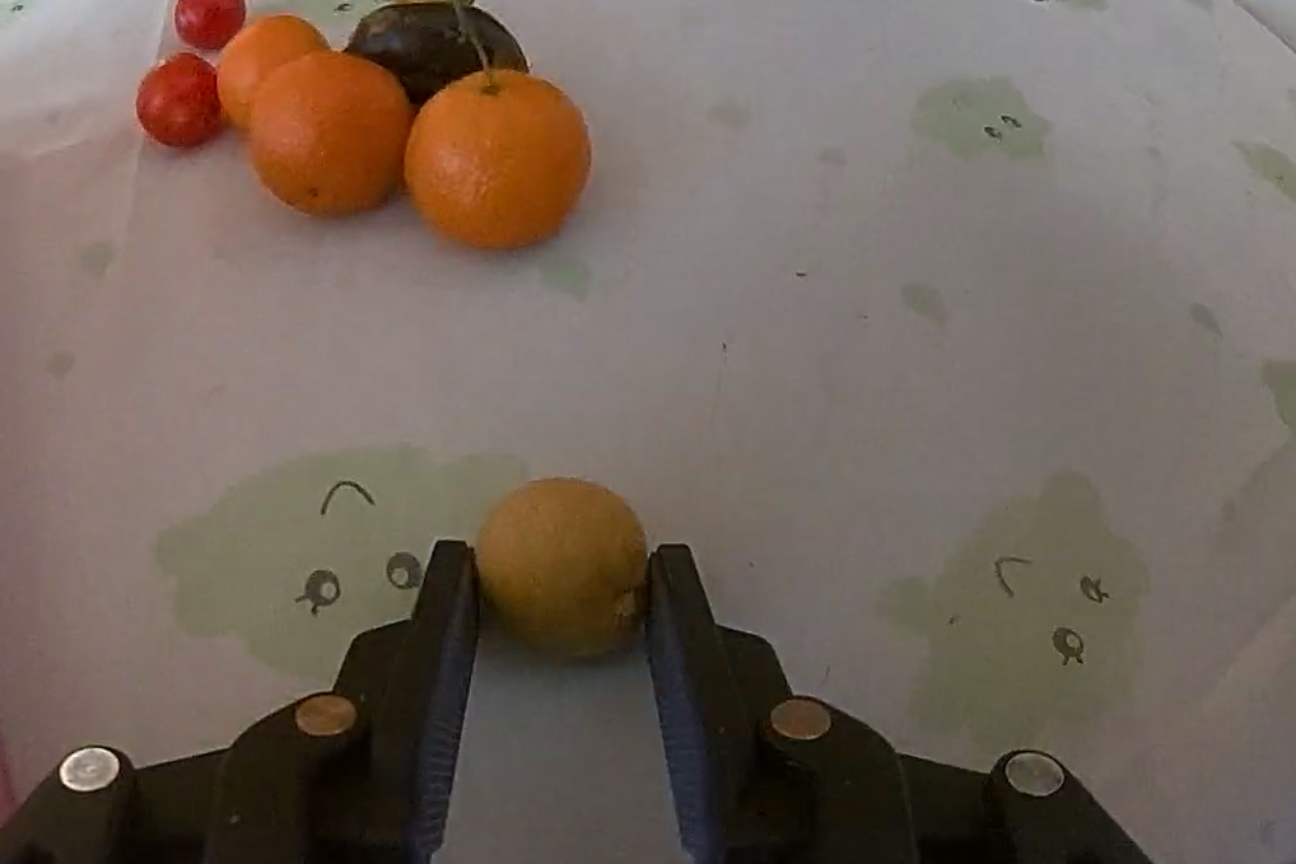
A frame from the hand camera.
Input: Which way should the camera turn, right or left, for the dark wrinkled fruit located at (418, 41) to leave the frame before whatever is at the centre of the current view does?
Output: right
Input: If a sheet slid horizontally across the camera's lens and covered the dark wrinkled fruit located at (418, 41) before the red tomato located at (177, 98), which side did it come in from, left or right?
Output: right
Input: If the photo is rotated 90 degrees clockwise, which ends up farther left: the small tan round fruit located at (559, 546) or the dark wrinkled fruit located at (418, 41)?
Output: the small tan round fruit
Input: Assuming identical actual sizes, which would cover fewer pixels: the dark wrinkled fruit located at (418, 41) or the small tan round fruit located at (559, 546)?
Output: the dark wrinkled fruit
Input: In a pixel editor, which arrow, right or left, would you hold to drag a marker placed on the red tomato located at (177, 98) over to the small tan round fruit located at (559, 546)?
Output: right
